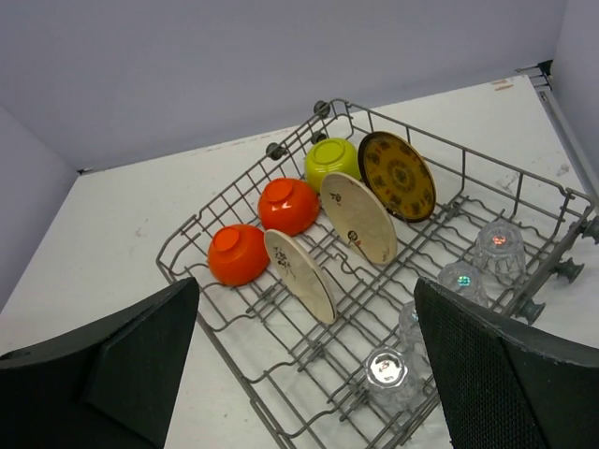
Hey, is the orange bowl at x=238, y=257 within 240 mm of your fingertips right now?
no
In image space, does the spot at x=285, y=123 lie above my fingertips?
yes
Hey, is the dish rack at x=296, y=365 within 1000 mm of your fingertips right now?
yes
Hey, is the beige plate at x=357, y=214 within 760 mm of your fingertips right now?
yes
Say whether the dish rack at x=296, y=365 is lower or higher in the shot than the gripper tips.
lower
